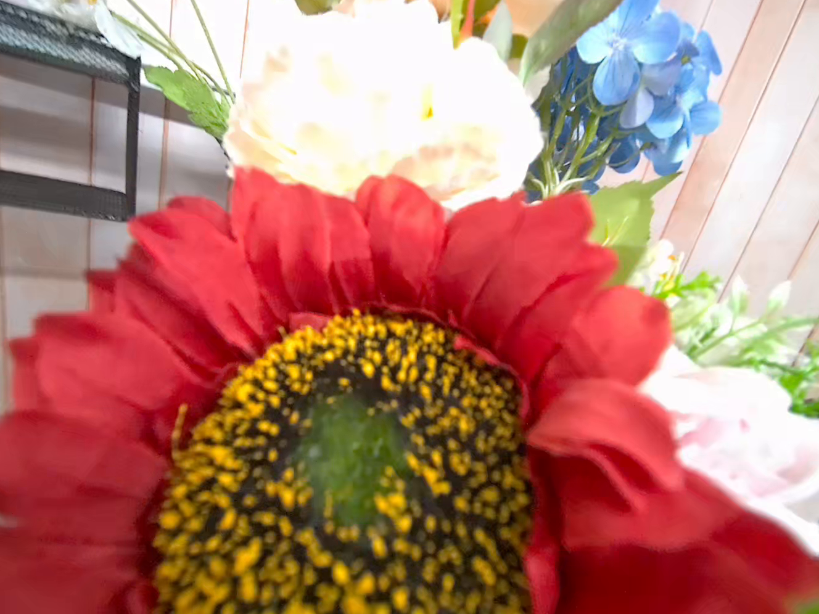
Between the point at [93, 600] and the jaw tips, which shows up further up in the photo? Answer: the jaw tips
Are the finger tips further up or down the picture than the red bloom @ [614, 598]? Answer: up
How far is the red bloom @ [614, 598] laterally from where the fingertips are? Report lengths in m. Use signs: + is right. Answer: 0.026
